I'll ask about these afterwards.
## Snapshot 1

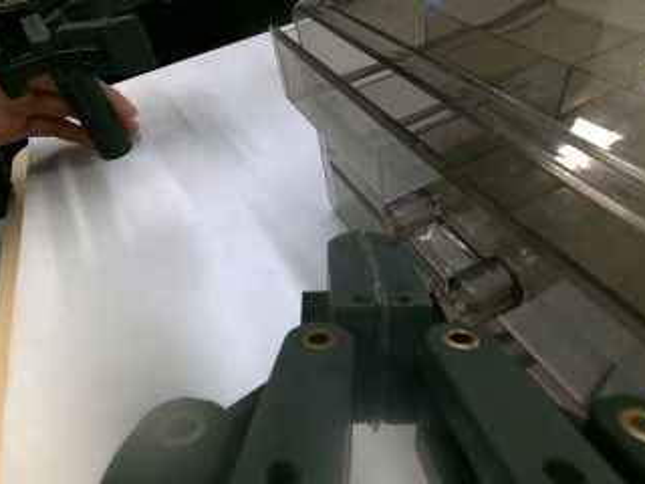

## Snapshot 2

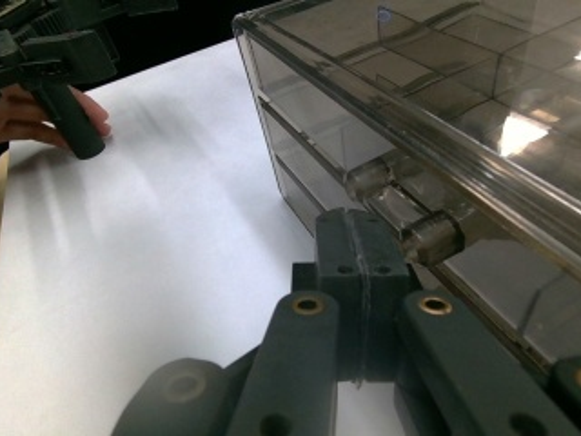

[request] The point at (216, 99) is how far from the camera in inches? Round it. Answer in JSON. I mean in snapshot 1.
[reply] {"estimate_in": 14}
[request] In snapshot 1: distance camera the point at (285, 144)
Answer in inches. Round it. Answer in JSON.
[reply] {"estimate_in": 11}
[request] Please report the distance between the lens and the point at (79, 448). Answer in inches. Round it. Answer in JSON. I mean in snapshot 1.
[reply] {"estimate_in": 7}
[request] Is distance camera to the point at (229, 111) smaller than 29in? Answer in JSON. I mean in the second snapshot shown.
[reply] {"estimate": true}
